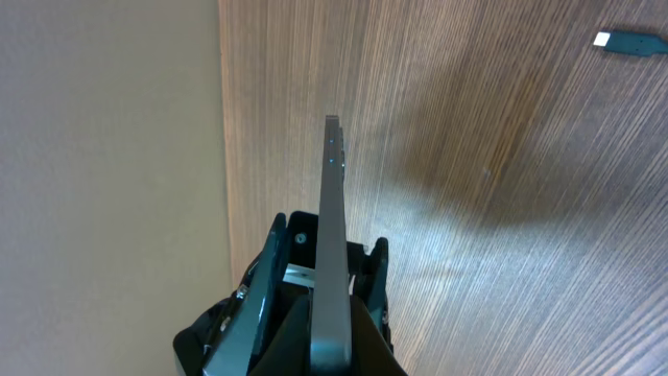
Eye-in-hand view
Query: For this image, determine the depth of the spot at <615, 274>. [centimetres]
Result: about 24.6 centimetres
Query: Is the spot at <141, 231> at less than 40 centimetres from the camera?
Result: no
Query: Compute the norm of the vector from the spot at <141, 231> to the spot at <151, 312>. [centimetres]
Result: about 17.1 centimetres
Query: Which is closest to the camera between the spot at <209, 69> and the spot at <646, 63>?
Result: the spot at <646, 63>
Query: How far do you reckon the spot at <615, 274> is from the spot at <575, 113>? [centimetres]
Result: about 12.3 centimetres
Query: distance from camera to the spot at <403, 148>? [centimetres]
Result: about 33.0 centimetres
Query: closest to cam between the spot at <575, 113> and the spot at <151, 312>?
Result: the spot at <575, 113>
